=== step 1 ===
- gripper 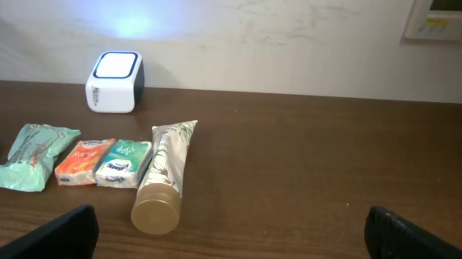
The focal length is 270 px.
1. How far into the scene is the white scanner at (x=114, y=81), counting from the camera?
approx. 493 millimetres
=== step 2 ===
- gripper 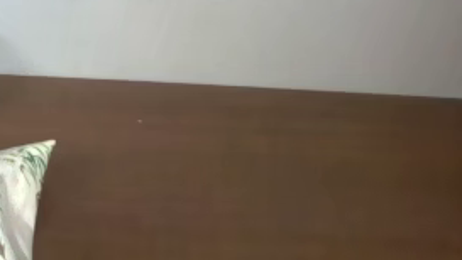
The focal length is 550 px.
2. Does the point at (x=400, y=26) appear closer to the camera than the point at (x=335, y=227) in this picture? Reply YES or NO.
NO
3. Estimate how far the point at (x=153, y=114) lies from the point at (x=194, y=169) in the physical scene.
approx. 108 millimetres
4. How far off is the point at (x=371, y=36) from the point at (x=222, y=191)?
approx. 286 millimetres
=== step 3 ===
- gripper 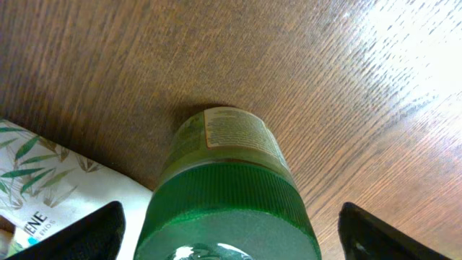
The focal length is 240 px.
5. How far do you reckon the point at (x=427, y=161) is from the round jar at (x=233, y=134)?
approx. 154 millimetres
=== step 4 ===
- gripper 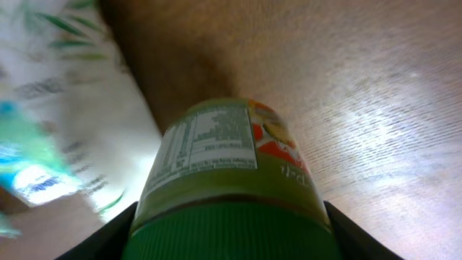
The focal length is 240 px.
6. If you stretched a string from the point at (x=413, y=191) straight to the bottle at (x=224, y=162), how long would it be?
approx. 193 millimetres
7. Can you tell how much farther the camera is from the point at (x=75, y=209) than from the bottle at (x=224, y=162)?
approx. 128 millimetres
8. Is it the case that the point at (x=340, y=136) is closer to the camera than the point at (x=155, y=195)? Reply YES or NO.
NO
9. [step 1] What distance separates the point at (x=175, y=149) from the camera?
approx. 352 millimetres
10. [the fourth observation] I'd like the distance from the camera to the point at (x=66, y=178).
approx. 138 millimetres
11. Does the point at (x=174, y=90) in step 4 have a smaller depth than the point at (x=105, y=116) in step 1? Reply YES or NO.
YES
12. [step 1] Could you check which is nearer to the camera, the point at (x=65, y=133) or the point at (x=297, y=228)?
the point at (x=297, y=228)
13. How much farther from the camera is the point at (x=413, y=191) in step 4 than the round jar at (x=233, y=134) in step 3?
77 millimetres
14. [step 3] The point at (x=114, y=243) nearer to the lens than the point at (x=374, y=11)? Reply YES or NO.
YES
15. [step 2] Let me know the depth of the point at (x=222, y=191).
approx. 449 millimetres
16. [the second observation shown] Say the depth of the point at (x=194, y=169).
approx. 472 millimetres
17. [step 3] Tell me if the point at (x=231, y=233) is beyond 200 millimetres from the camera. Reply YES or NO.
NO
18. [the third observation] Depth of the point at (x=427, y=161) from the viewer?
approx. 167 millimetres
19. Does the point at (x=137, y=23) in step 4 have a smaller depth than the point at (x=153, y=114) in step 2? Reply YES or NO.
YES
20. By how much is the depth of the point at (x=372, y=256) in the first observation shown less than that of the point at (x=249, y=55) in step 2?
537 millimetres
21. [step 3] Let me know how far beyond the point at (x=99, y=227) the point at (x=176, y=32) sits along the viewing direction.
approx. 45 millimetres
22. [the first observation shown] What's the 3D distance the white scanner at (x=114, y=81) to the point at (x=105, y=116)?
approx. 70 millimetres
